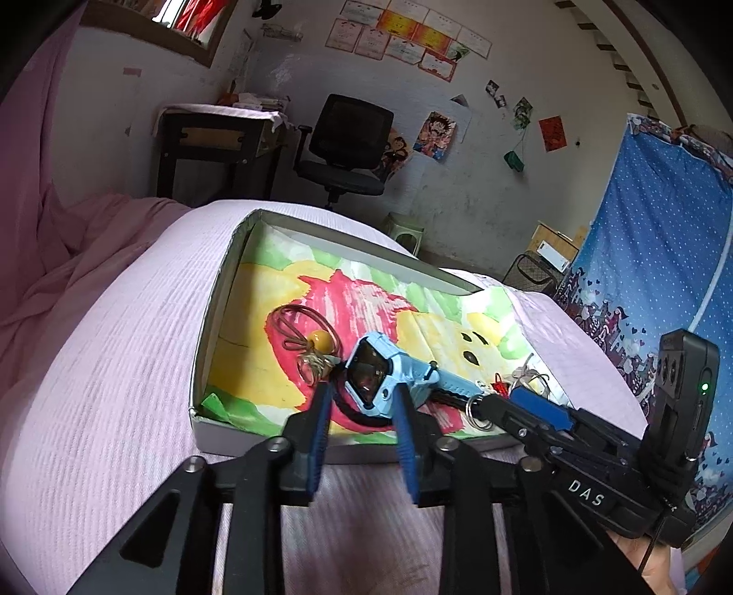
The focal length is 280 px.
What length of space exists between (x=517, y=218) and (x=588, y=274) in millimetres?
1423

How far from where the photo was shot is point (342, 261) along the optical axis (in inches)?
12.81

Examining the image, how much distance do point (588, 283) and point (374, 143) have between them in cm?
147.0

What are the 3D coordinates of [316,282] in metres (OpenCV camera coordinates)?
(-0.044, -0.035, 0.266)

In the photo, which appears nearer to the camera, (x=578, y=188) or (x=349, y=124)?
(x=349, y=124)

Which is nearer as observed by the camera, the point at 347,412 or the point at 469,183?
the point at 347,412

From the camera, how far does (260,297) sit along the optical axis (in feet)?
0.696

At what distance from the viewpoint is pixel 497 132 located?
68.49 inches

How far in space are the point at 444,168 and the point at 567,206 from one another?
1.513 meters

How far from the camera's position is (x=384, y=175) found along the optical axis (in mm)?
1897

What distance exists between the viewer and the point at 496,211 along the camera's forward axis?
2.188 meters

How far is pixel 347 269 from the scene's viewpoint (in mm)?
317

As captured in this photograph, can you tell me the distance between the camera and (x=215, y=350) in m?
0.149

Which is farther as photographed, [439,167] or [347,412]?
[439,167]

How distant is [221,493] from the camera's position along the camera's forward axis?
0.214 feet

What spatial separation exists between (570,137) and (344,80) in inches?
85.87

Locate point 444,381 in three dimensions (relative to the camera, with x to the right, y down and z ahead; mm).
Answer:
(63, 47, 207)
